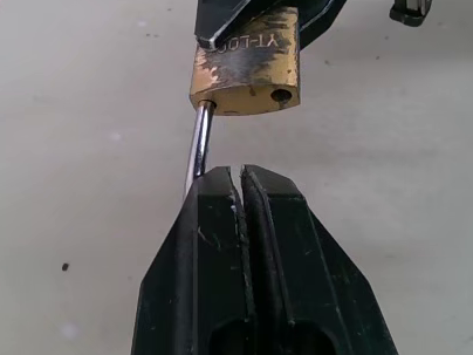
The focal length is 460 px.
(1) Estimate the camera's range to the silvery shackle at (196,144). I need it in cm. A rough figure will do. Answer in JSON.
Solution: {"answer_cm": 11}
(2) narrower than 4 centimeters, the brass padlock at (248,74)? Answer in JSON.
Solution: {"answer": true}
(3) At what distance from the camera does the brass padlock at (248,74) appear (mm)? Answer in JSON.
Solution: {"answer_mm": 98}
